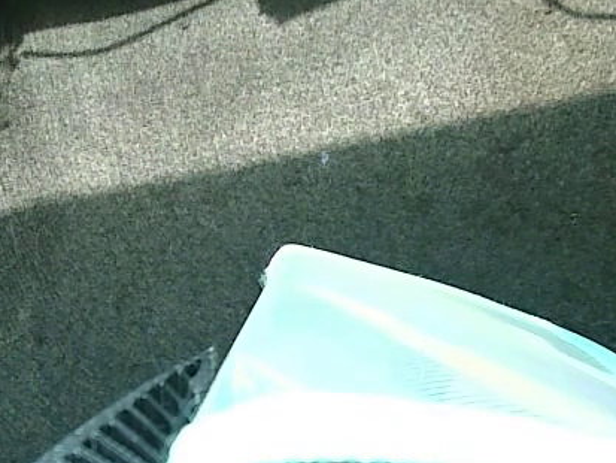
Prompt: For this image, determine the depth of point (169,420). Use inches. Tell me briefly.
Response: The distance from the camera to point (169,420) is 4.3 inches.

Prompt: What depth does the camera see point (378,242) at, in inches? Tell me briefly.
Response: Judging by eye, point (378,242) is 10.5 inches from the camera.

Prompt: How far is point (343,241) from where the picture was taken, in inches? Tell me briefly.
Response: Measured from the camera, point (343,241) is 10.6 inches away.

